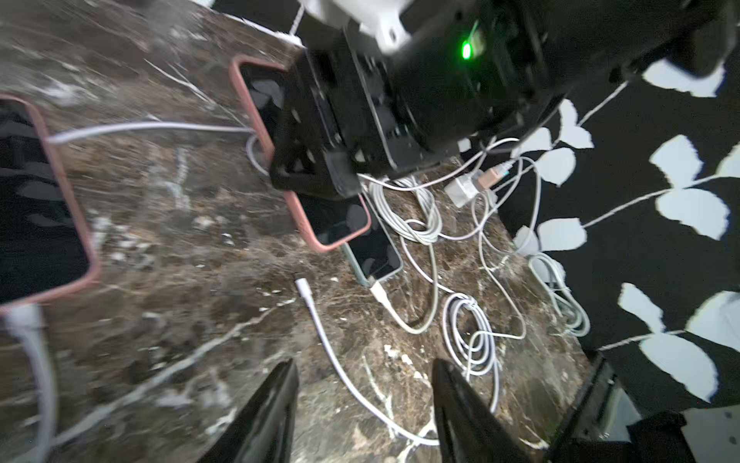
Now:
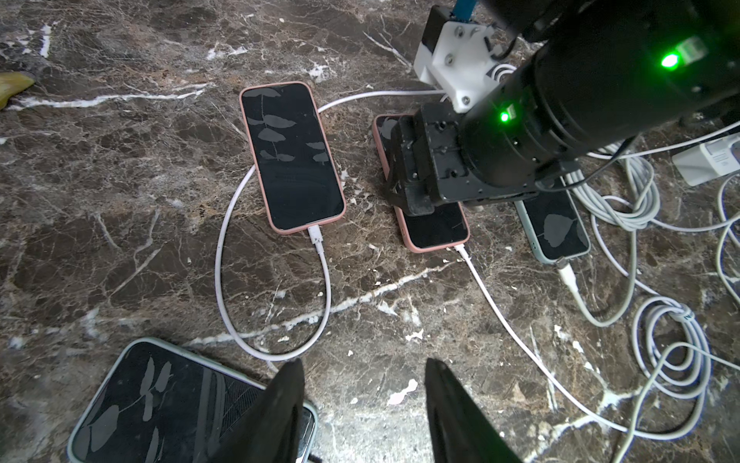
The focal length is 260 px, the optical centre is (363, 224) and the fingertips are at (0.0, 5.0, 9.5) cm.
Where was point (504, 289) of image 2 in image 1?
[334, 323]
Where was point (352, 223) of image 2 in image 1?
[115, 287]
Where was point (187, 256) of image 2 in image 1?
out of view
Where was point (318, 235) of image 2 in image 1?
[32, 320]
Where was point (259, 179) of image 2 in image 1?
out of view
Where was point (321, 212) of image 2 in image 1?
[36, 284]
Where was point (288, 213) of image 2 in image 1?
out of view
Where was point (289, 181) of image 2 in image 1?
out of view
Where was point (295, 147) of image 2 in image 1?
out of view
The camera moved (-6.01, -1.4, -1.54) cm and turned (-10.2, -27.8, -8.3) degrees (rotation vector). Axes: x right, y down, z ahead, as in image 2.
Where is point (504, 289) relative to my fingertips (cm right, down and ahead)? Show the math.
Same point in image 1: (334, 323)
Lens distortion: small
Corrected for the turn = (334, 323) rotated by (10.2, 27.8, 8.3) degrees = (452, 280)
Disparity in x = 452 - 504 = -52 px
Pixels from centre = 452 - 363 = 89 px
Depth = (focal length * move right - pixels from centre * move ahead) / disparity = (260 * (-6.01) - 89 * (-1.54)) / (-52) = (-1562.6 - (-137.06)) / (-52) = -1425.54 / (-52) = 27.4 cm
Right of the camera ~ 15.0 cm
Down from the camera ~ 6.4 cm
From the fingertips = (right, down, depth) - fingertips = (15.0, 6.4, 27.4) - (0.0, 5.0, 9.5) = (15.0, 1.4, 17.9) cm
Between the fingers? no
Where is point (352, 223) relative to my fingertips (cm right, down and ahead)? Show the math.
Same point in image 1: (115, 287)
Lens distortion: small
Corrected for the turn = (115, 287) rotated by (10.2, 27.8, 8.3) degrees = (289, 210)
Disparity in x = 289 - 352 = -63 px
Pixels from centre = 289 - 363 = -74 px
Depth = (focal length * move right - pixels from centre * move ahead) / disparity = (260 * (-6.01) - (-74) * (-1.54)) / (-63) = (-1562.6 - 113.96) / (-63) = -1676.56 / (-63) = 26.6 cm
Right of the camera = (x - centre x) * depth / focal length = (352 - 363) * 26.6 / 260 = -1.1 cm
Down from the camera = (y - centre y) * depth / focal length = (223 - 224) * 26.6 / 260 = -0.1 cm
From the fingertips = (right, down, depth) - fingertips = (-1.1, -0.1, 26.6) - (0.0, 5.0, 9.5) = (-1.1, -5.1, 17.1) cm
Between the fingers? no
